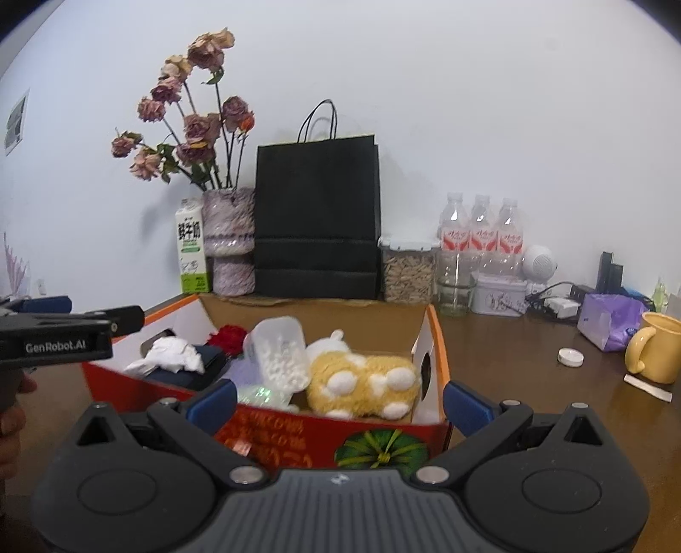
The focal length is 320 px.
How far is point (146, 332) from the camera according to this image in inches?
12.87

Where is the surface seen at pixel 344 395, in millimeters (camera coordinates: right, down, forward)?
(2, 73, 254)

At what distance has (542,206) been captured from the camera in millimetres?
594

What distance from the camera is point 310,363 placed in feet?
0.897

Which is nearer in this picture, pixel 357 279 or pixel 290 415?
pixel 290 415

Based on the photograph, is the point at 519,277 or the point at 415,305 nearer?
the point at 415,305

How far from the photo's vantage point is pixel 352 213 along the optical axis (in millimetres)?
584

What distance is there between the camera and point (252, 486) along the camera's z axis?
52mm

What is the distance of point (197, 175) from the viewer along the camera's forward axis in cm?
61.6

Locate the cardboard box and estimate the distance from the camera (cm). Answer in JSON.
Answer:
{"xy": [438, 340], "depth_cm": 27.6}

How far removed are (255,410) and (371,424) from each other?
7.3 cm

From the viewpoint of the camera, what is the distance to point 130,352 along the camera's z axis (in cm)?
29.5

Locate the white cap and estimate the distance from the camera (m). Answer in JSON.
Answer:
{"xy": [570, 355], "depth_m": 0.358}

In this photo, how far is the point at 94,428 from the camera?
0.063 m

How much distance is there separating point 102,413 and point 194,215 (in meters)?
0.717

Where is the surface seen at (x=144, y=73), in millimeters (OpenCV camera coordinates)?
(-645, -763, 666)

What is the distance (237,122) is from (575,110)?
774mm

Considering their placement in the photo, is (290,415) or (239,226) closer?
(290,415)

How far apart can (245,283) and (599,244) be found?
870mm
